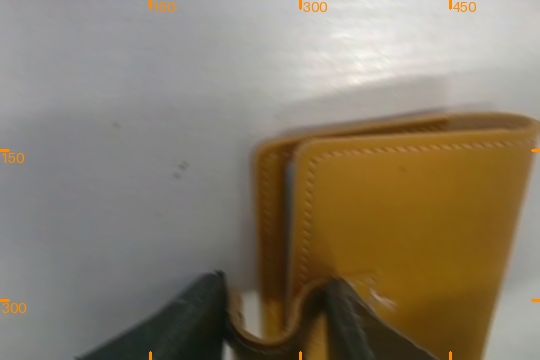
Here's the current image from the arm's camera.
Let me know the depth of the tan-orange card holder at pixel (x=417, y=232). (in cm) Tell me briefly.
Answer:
Roughly 15.1 centimetres from the viewpoint.
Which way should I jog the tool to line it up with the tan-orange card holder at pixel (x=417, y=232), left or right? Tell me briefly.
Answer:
Right!
